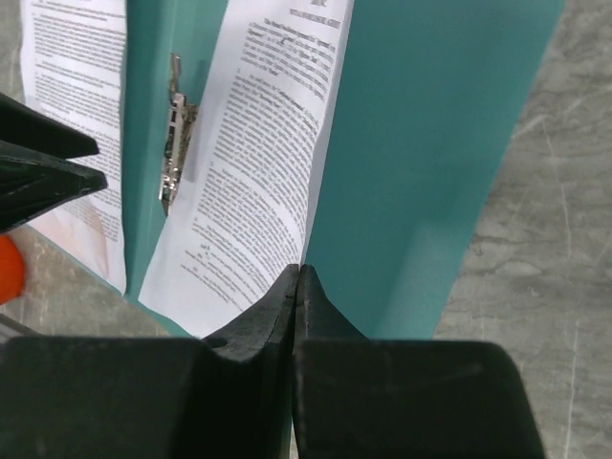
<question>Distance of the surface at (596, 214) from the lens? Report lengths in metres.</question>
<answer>0.172 m.</answer>
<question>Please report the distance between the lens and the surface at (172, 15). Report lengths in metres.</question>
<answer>0.285 m.</answer>
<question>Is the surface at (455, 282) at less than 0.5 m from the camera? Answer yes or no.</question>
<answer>Yes.</answer>
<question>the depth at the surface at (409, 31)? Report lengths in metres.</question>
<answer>0.201 m.</answer>
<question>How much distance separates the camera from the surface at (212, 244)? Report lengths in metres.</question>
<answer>0.295 m.</answer>
